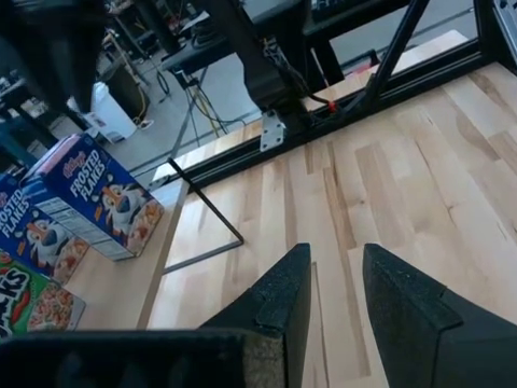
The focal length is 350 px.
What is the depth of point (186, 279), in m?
0.549
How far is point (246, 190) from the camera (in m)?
0.648
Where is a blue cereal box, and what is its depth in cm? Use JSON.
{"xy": [79, 184], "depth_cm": 33.1}
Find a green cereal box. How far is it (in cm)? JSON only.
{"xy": [14, 301], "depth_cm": 29.5}
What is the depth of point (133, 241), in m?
0.372
